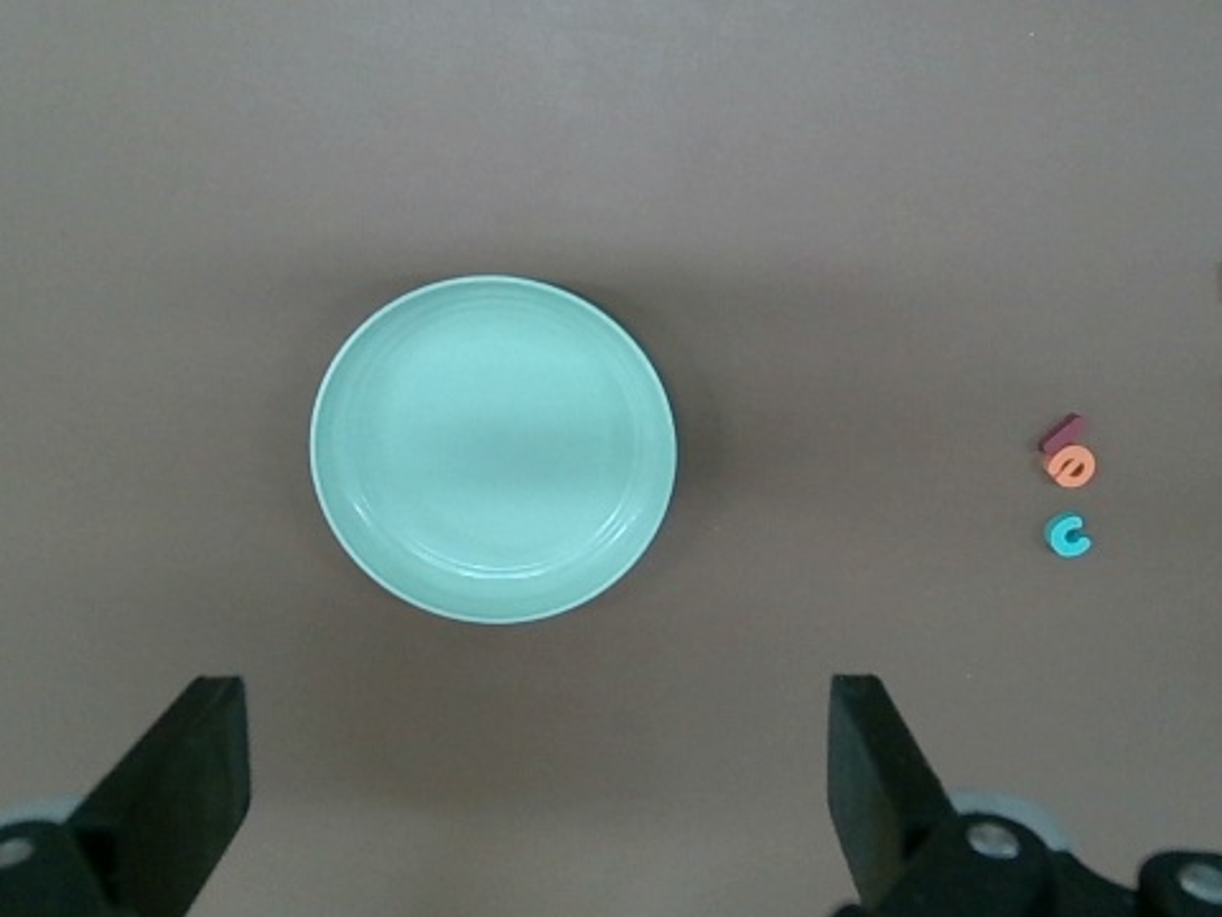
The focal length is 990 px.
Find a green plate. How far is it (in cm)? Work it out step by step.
Pixel: (490, 416)
Opposite edges: (367, 322), (621, 576)
Size in the image = sqrt((621 - 367)**2 + (576 - 322)**2) = 359 px
Physical size ~ 19.7 cm
Distance from the camera = focal length * physical size / size in the image = 990 * 19.7 / 359 = 54.3 cm
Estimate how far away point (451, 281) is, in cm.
51.3
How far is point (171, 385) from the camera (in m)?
0.547
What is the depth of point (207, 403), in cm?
55.0
